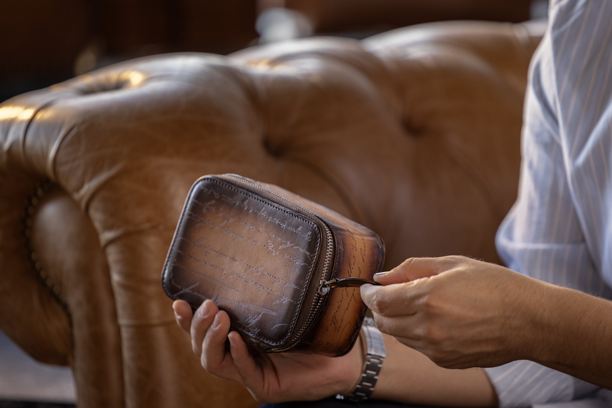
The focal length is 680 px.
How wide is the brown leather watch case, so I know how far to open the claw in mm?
154 millimetres
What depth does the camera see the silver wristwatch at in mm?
578 millimetres
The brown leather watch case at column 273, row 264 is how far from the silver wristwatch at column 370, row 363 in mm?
142 millimetres
